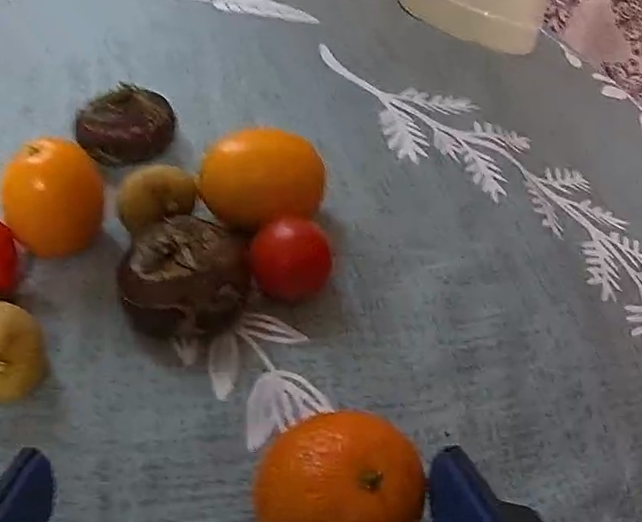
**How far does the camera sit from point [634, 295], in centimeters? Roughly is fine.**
~21 cm.

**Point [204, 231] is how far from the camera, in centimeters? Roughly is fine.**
~16 cm.

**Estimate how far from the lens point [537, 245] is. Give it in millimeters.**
~214 mm.

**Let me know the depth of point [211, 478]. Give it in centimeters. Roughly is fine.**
~12 cm.

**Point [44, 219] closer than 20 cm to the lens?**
Yes.

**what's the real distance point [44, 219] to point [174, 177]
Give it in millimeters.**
~46 mm.

